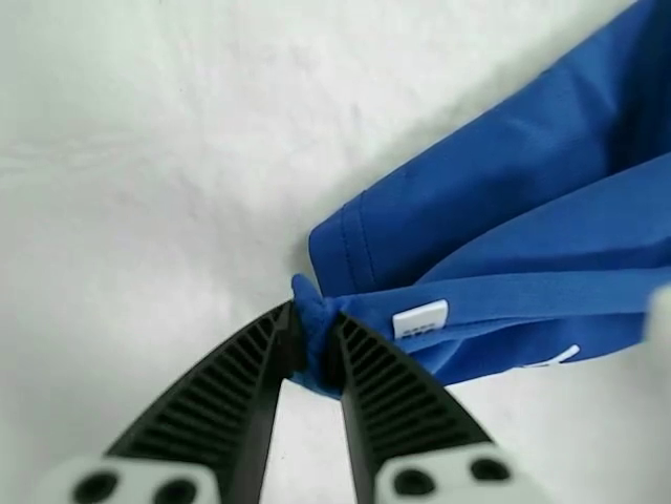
### i need the depth for the small white label @ (418, 318)
14 centimeters.

### camera to point (398, 85) distance pls
16 centimeters.

### From this vantage point, how far off is point (332, 121)?
17 centimeters.

### How far apart are point (83, 433) and the small white label @ (418, 318) in real space, point to point?
16 centimeters.

### So how far away from us is point (635, 67) in this picture?
15 centimeters.

